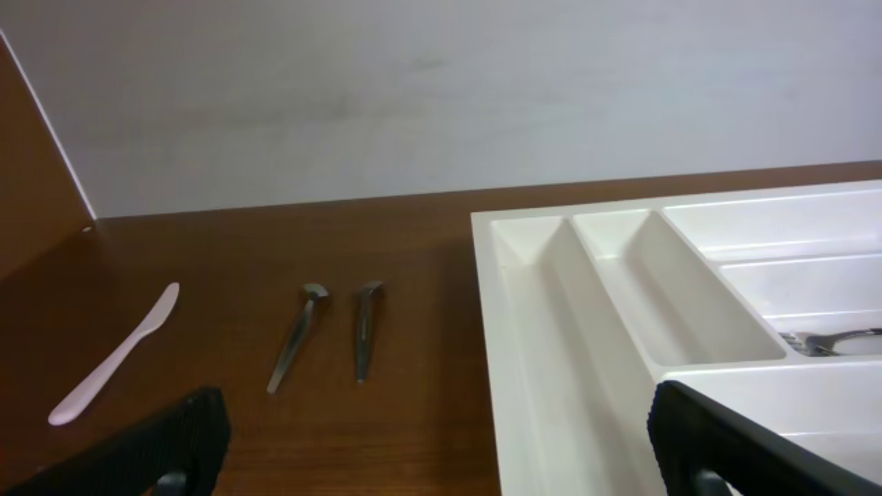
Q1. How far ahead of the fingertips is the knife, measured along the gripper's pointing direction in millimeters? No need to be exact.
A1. 222 millimeters.

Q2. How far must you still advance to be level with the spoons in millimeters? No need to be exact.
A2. 242 millimeters.

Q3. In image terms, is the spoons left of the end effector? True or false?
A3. True.

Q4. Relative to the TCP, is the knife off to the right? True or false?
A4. False.

